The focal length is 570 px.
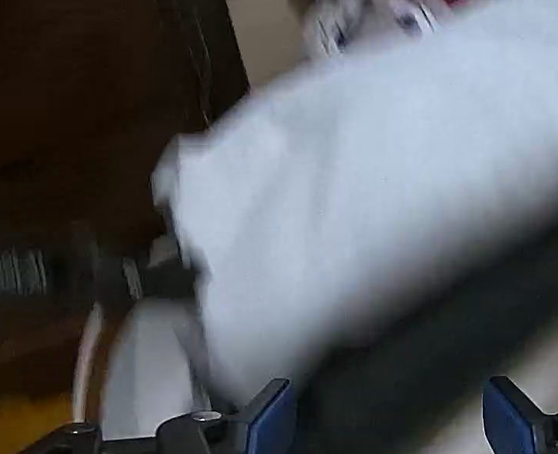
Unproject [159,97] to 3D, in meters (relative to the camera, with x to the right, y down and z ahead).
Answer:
(-0.112, -0.118, 0.517)

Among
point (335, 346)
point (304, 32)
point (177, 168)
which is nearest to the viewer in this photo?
point (335, 346)

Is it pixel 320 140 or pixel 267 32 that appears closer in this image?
pixel 320 140

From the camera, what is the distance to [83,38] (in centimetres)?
47.9

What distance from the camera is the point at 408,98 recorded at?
199 millimetres

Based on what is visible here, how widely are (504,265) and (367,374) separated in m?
0.055

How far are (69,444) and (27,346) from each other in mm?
575

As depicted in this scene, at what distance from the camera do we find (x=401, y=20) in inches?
23.53

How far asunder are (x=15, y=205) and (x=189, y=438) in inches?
20.05

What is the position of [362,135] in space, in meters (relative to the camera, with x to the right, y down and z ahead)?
(0.027, -0.031, 0.191)

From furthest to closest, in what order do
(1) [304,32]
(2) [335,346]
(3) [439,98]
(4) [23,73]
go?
1. (1) [304,32]
2. (4) [23,73]
3. (3) [439,98]
4. (2) [335,346]

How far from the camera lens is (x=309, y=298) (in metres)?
0.159

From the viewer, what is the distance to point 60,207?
1.773 feet

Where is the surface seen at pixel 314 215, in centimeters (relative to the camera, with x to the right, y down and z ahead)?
(1.1, -0.3, 17.3)

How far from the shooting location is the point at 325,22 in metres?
0.638

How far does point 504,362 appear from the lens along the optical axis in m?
0.171

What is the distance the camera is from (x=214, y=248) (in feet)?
0.620

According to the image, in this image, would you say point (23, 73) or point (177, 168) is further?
point (23, 73)

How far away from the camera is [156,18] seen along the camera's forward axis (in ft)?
1.598

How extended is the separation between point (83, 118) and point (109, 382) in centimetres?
23.8

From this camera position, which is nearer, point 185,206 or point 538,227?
point 538,227

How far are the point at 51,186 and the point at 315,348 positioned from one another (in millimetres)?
443

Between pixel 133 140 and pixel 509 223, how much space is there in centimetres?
42.4
